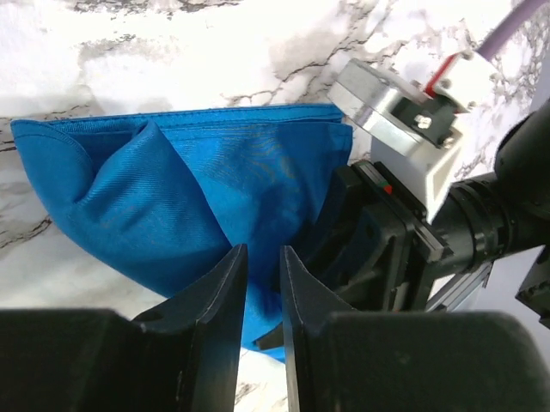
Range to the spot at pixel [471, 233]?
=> 0.190 metres.
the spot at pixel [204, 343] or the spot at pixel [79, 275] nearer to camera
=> The spot at pixel [204, 343].
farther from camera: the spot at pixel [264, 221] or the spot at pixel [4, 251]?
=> The spot at pixel [264, 221].
